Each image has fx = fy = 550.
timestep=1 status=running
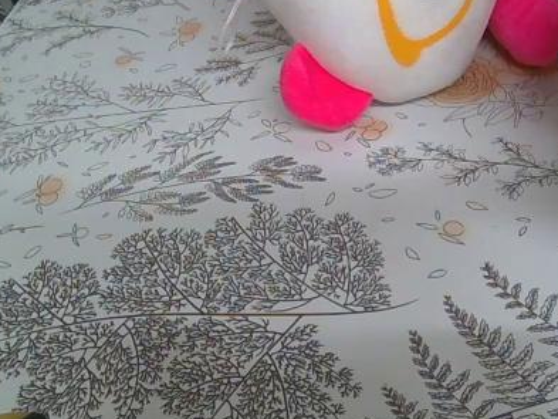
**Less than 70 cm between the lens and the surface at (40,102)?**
Yep.

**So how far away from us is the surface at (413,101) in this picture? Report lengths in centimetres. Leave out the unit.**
25.4

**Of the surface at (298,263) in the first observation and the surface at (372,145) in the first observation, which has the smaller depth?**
surface at (298,263) in the first observation

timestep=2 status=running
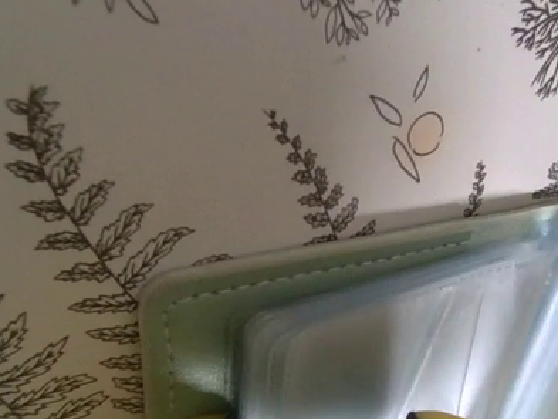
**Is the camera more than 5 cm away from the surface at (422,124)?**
Yep.

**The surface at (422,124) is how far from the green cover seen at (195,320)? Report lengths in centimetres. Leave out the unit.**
4.6

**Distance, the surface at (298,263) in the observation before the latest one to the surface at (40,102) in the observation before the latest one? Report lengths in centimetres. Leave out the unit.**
18.4

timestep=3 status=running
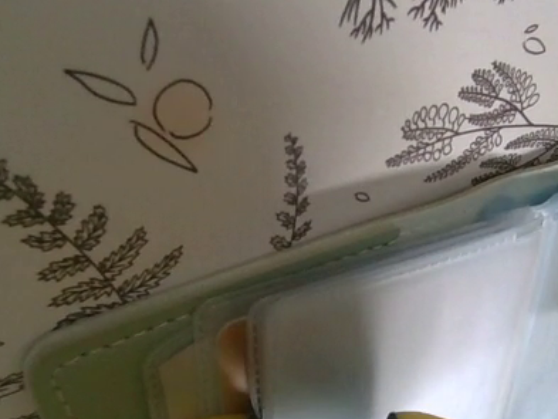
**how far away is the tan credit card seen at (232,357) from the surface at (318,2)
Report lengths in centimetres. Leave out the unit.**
5.3

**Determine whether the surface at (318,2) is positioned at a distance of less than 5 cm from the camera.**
Nope.

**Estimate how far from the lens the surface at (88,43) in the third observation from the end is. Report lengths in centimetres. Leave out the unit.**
33.8

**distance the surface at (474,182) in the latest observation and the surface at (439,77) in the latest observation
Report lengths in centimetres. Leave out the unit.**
2.5

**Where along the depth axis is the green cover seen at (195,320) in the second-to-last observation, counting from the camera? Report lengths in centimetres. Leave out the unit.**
8.1

